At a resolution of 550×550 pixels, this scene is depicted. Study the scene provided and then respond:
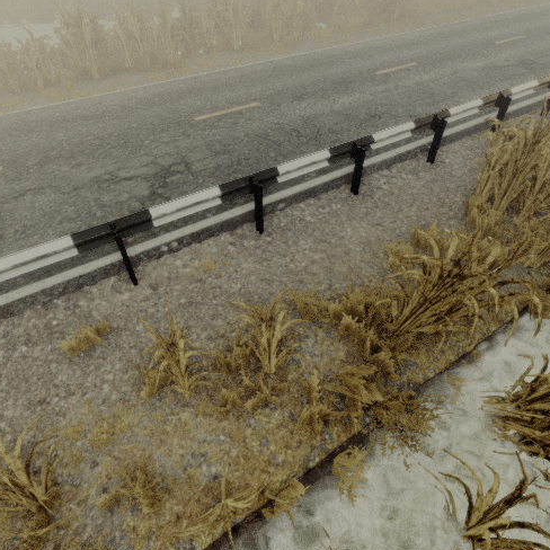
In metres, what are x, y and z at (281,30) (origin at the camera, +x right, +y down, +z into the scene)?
(0.25, -10.30, 14.46)

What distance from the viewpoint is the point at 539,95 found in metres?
9.39

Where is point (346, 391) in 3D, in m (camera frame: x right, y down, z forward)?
(0.66, 1.07, 3.48)

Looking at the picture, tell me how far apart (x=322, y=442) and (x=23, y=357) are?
350 cm

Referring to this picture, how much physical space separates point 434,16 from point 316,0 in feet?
19.8

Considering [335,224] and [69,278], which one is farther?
[335,224]

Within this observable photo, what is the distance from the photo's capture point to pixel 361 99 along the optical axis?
9.02 m

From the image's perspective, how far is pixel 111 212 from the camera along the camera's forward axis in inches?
227

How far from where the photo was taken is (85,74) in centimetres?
1147

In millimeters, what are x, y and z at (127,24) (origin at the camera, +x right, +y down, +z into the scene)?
(-4925, -8402, 11249)

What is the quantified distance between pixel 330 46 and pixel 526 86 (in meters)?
8.29

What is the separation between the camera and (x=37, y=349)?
13.9 feet

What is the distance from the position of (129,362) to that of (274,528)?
2.21 m

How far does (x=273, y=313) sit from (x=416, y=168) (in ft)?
17.4

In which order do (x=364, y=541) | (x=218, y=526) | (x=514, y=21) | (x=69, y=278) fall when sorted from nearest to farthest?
1. (x=218, y=526)
2. (x=364, y=541)
3. (x=69, y=278)
4. (x=514, y=21)

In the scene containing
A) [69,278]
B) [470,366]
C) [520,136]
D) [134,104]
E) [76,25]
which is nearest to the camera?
[470,366]

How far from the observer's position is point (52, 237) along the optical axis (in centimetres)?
534

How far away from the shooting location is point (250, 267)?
5203 mm

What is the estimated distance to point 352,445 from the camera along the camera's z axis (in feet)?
12.5

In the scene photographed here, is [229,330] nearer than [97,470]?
No

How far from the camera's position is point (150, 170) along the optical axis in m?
6.63

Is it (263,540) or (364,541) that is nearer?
(263,540)

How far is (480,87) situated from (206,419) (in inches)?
427
